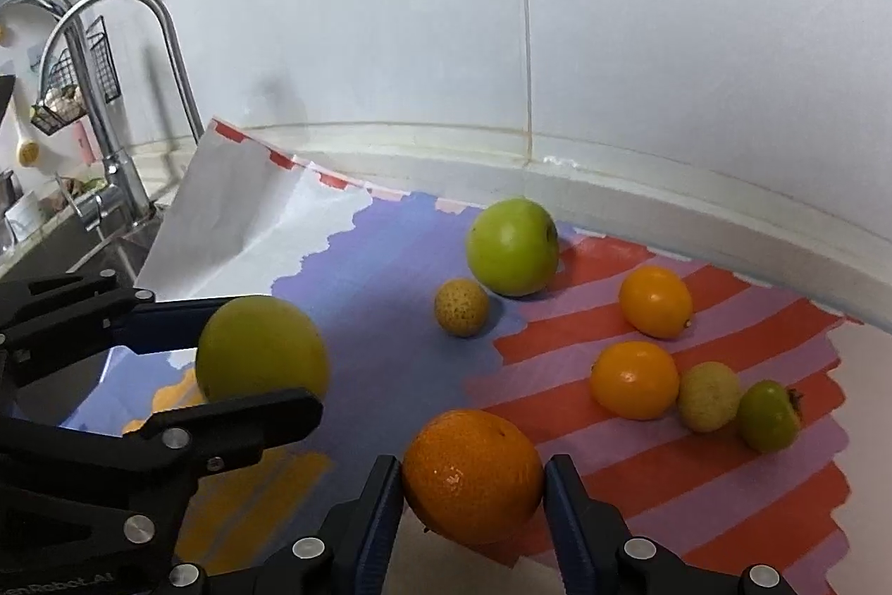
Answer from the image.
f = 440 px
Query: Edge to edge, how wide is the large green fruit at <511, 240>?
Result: 1.8 inches
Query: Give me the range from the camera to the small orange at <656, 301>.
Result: 7.1 inches
